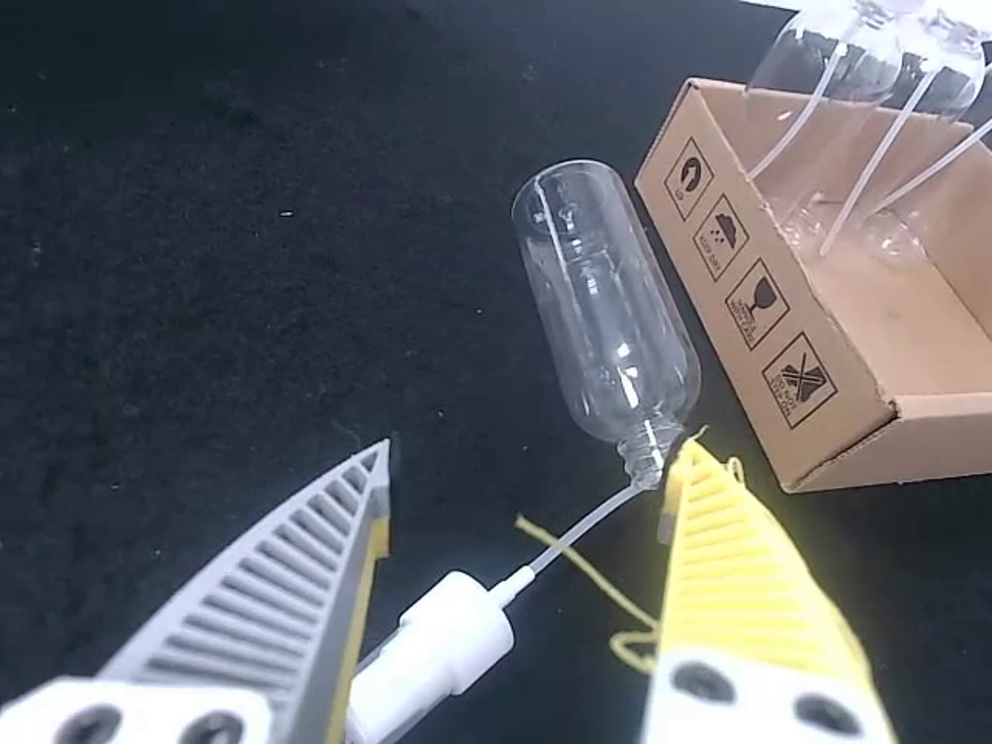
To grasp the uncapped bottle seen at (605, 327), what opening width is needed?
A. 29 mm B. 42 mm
B.
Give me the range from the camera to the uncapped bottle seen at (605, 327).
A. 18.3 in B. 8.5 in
B.
